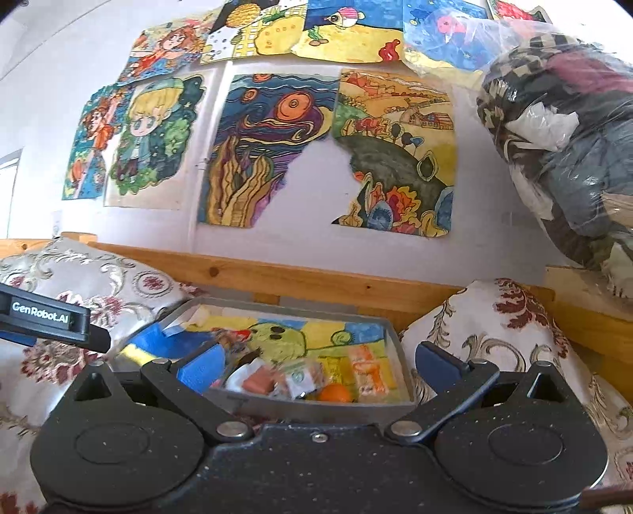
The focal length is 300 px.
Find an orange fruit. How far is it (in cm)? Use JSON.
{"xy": [335, 394], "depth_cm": 28.1}
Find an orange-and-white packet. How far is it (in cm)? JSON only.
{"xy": [366, 370], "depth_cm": 33.1}
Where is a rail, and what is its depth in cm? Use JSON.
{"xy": [317, 279], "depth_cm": 51.0}
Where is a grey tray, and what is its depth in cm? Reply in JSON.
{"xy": [317, 409], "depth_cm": 26.7}
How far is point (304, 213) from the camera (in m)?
0.574
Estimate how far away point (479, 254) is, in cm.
54.5
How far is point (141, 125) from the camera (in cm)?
59.3
